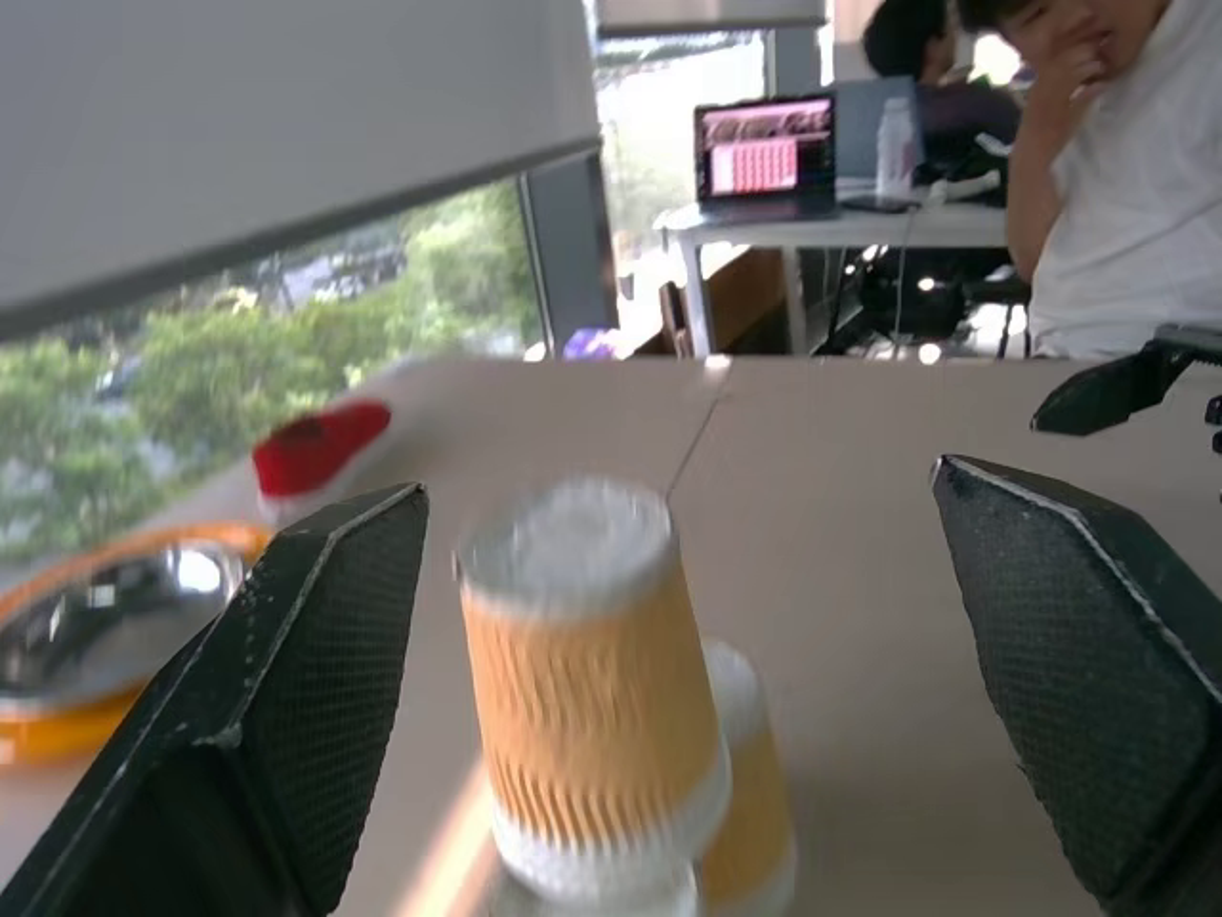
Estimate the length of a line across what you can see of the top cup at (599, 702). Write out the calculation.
True size ≈ 5.9 cm
Edge pixels: (477, 719), (710, 687)
Apparent size = √((710 - 477)² + (719 - 687)²) = 235 px
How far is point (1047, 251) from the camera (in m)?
1.027
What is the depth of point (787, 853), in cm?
23.2
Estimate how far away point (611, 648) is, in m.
0.165
